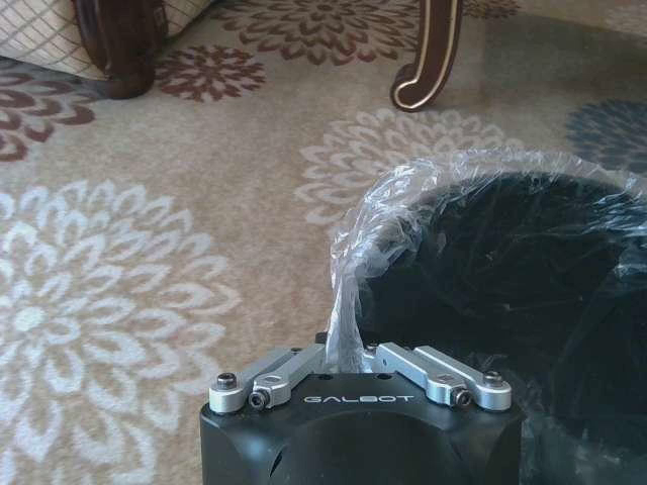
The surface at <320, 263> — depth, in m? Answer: 0.523 m
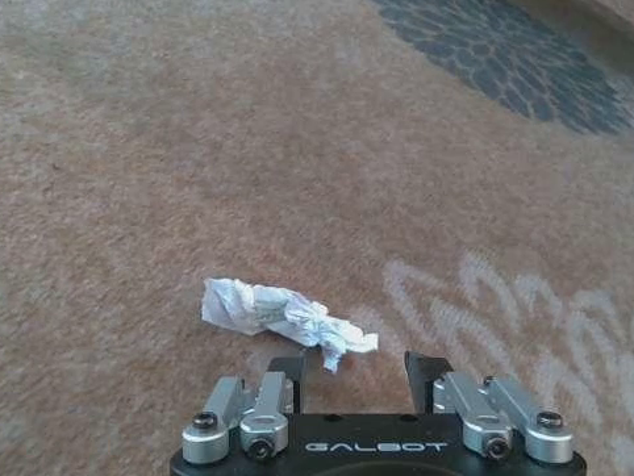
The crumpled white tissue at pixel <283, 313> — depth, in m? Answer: 0.229 m
